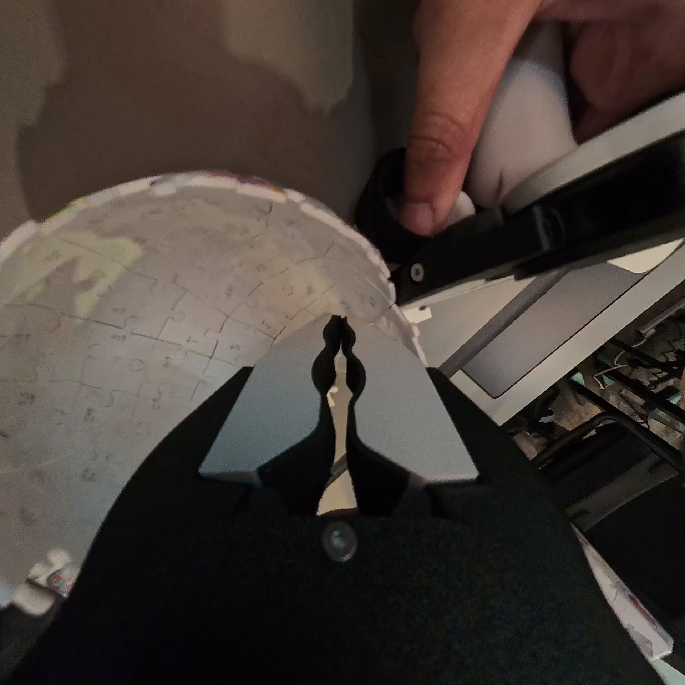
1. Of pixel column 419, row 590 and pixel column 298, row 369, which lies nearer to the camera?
pixel column 419, row 590
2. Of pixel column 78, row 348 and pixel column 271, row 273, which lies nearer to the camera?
pixel column 78, row 348
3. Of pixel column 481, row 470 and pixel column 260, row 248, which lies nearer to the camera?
pixel column 481, row 470
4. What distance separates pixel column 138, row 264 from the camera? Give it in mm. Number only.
112
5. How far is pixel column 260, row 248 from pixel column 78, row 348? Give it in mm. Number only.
78
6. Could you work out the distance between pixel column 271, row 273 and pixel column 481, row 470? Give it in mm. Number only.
115
